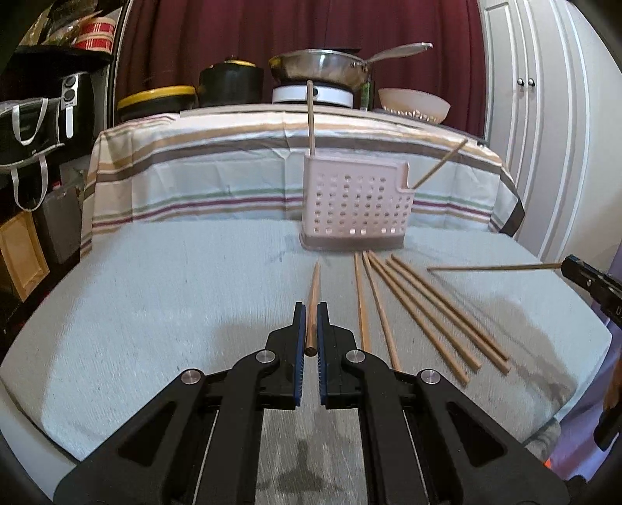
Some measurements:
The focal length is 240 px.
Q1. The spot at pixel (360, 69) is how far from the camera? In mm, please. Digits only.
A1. 528

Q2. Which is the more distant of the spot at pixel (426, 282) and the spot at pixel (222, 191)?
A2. spot at pixel (222, 191)

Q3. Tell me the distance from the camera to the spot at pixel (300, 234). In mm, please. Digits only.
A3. 417

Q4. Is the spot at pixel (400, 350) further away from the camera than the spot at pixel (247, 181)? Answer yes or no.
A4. no

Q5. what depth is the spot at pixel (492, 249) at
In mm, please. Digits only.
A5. 435

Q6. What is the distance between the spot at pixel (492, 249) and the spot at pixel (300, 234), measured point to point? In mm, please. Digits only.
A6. 436

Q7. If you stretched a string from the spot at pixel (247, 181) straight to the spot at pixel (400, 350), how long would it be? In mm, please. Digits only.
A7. 479

